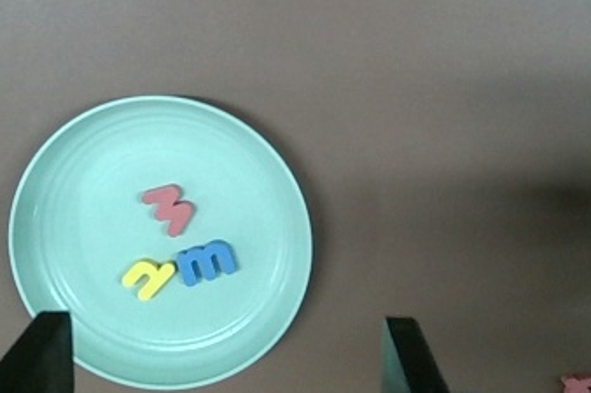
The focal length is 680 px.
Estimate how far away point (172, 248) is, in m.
0.46
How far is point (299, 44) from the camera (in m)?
0.45
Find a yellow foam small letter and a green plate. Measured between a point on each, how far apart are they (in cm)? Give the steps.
Yellow foam small letter: pixel (156, 273), depth ≈ 46.1 cm
Green plate: pixel (83, 220), depth ≈ 46.3 cm
Gap across the image ≈ 6.2 cm
Depth gap = 46.3 - 46.1 = 0.2 cm
Total distance = sqrt(gap across the image^2 + depth gap^2) = sqrt(6.2^2 + 0.2^2) = 6.2 cm
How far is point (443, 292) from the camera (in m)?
0.47
